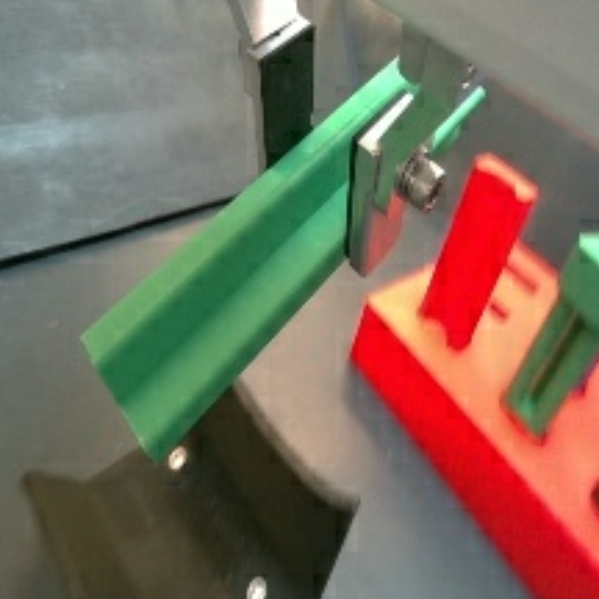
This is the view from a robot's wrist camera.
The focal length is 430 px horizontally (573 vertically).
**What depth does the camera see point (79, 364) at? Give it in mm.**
301 mm.

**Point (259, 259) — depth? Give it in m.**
0.132 m.

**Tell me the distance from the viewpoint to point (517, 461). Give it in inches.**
10.7 in.

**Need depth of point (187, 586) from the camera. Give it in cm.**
22.5 cm.

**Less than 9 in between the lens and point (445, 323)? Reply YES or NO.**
NO.

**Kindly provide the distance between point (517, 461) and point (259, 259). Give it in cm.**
22.3 cm.

